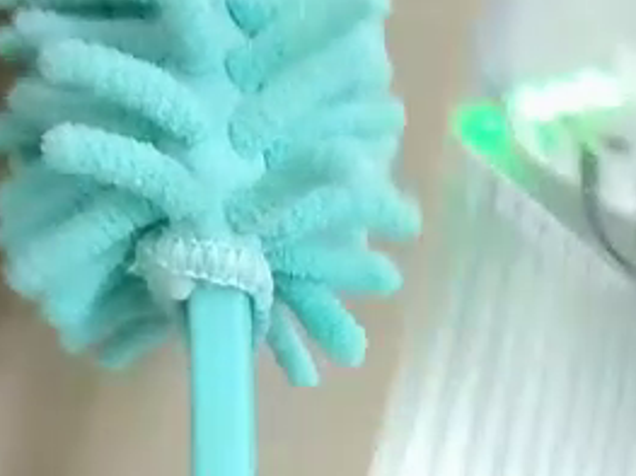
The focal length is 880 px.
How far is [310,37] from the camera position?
147 mm

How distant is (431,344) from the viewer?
0.528m

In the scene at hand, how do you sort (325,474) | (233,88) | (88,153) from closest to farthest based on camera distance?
(88,153) < (233,88) < (325,474)

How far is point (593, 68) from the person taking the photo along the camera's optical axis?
550 millimetres

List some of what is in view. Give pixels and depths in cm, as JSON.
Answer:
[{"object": "duster", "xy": [192, 39], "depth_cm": 13.3}]

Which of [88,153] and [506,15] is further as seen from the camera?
[506,15]

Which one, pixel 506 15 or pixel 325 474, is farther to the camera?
pixel 506 15

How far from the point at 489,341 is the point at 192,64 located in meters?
0.455

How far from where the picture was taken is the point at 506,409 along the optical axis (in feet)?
1.850

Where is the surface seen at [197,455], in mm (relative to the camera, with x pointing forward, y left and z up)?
(127, 18, -32)

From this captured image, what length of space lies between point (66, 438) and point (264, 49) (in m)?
0.135

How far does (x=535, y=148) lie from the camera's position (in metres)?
0.597

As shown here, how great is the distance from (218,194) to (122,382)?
0.126 m

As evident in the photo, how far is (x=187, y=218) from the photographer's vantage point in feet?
0.423

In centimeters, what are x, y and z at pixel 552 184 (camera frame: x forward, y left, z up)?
(61.2, -16.7, 4.0)

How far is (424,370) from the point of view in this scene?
52.0 cm

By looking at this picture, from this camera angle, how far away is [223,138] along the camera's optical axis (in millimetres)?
136

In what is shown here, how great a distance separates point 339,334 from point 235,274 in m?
0.036
